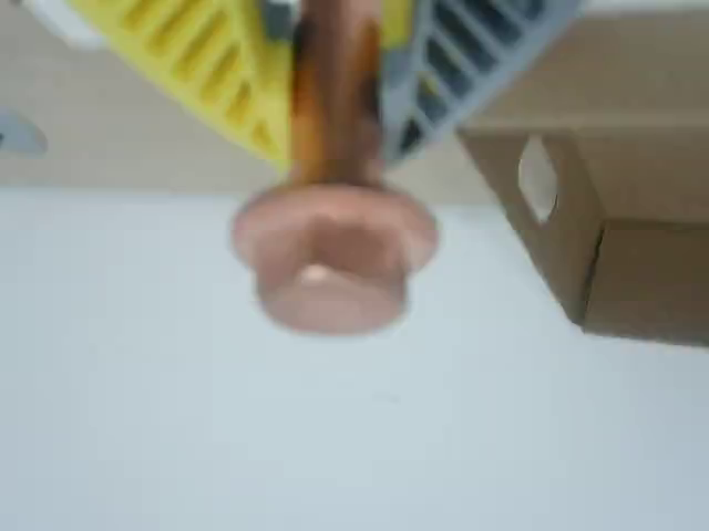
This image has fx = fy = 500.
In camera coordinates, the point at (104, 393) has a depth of 41.5cm.
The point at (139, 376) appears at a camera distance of 41.1cm.
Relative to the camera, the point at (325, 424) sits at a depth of 39.8cm.
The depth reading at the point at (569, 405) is 37.6cm.
